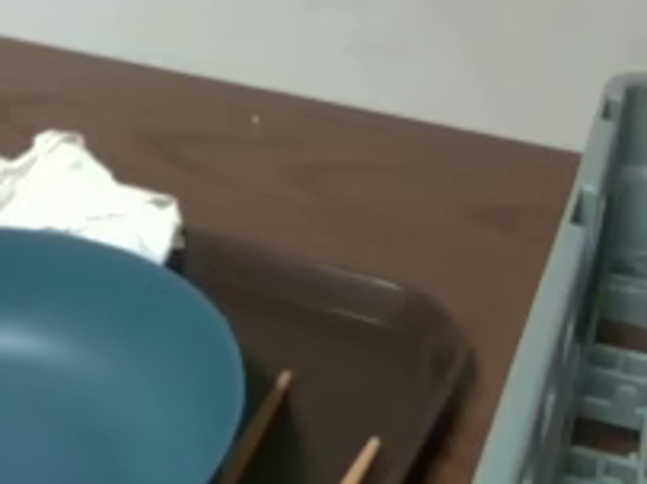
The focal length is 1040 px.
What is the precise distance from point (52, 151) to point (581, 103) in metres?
0.303

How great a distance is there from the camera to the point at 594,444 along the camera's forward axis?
1.210 feet

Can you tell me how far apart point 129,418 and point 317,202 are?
0.206 metres

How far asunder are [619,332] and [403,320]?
0.093 metres

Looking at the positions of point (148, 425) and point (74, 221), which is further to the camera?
point (74, 221)

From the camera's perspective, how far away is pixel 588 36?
58.5 centimetres

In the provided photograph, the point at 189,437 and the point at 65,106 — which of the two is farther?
the point at 65,106

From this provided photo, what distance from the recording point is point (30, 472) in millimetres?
351

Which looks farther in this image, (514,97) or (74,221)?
(514,97)

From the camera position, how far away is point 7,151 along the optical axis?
579 mm

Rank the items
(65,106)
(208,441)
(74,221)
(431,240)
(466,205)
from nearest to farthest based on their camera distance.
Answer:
(208,441), (74,221), (431,240), (466,205), (65,106)

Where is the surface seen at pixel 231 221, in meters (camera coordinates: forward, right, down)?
(0.522, -0.045, -0.010)

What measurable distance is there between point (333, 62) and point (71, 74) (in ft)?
0.570

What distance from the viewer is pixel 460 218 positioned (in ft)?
1.763

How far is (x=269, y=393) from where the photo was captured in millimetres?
398

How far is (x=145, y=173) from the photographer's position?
1.853ft

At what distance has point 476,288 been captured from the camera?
0.477m

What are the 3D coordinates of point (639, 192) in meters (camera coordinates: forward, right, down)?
(0.463, 0.143, -0.022)

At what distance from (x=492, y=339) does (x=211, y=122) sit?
262 millimetres

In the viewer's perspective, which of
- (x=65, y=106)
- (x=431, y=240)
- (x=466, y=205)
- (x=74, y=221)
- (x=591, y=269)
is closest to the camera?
(x=591, y=269)

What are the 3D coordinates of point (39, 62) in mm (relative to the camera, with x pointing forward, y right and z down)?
(702, -188, -120)

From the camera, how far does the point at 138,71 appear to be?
699 millimetres

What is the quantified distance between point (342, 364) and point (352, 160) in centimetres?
19.9
